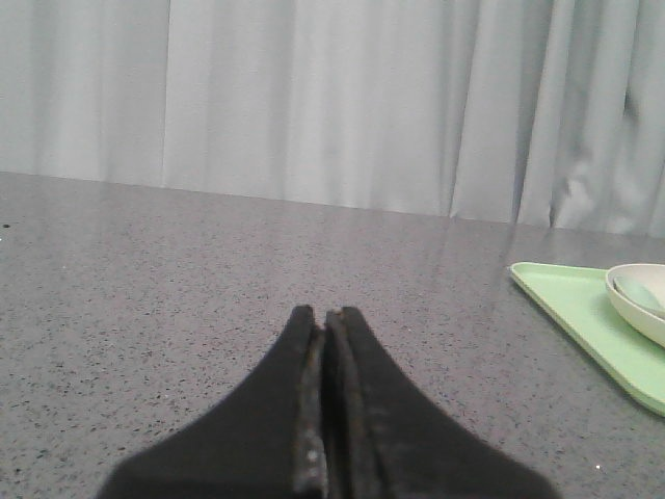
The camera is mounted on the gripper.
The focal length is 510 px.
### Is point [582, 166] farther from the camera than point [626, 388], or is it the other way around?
point [582, 166]

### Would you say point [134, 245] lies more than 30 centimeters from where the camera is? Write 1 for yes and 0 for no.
1

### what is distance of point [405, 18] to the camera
about 71.7 centimeters

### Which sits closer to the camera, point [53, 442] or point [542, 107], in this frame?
point [53, 442]

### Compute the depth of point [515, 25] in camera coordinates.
about 71.8 centimeters

